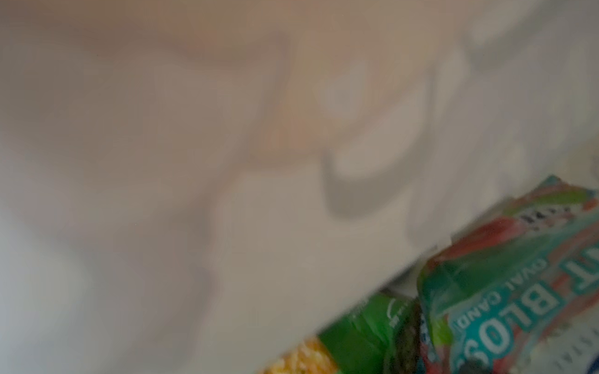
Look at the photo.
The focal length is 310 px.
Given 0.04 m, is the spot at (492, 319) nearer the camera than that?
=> no
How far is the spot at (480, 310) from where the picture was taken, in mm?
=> around 92 mm
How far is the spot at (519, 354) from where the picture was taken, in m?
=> around 0.077 m
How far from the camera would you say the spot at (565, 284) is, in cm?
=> around 8.3 cm
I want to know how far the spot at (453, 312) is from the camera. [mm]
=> around 99 mm
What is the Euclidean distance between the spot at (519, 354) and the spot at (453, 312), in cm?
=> around 2.3 cm
